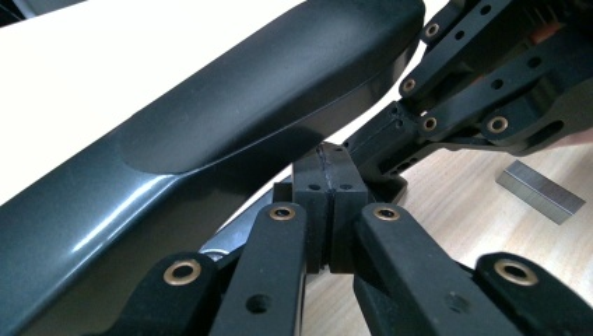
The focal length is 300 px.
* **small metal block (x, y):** <540, 191>
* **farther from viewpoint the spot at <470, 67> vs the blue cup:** Can't see any blue cup.
